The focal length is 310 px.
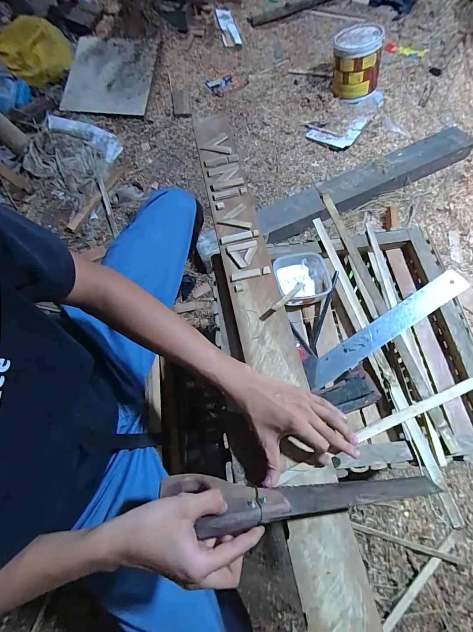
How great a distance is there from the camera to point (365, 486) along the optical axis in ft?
1.33

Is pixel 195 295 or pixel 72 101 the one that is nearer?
pixel 195 295

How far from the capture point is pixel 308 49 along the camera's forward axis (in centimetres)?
136.5

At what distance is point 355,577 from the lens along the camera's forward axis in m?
0.38

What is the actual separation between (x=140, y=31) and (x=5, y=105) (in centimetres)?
62.7

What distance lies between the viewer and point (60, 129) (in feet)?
3.96

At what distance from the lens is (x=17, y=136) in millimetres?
1076

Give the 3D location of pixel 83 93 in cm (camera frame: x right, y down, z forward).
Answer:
(-63.0, -91.9, 126.3)

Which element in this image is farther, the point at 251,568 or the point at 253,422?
the point at 251,568

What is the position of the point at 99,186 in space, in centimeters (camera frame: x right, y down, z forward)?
(-49.7, -47.0, 111.8)

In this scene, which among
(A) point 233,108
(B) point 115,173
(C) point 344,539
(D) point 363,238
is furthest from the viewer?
(A) point 233,108

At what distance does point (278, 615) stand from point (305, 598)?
1.575 feet

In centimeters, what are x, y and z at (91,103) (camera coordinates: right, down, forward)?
(-60.3, -88.6, 127.7)

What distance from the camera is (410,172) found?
108.5 centimetres

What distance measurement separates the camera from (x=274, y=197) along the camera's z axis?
1134 millimetres

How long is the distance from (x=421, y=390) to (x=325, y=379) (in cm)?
14.2

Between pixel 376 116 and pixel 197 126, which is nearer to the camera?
pixel 197 126

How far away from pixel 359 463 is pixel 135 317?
1.226 ft

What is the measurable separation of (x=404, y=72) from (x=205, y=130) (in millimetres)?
1238

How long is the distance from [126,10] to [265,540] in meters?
1.95

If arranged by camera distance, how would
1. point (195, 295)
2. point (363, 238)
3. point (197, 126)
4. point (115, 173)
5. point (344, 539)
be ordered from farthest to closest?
point (115, 173), point (195, 295), point (197, 126), point (363, 238), point (344, 539)

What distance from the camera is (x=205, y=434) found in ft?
2.73

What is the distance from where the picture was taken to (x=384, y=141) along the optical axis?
3.930 ft
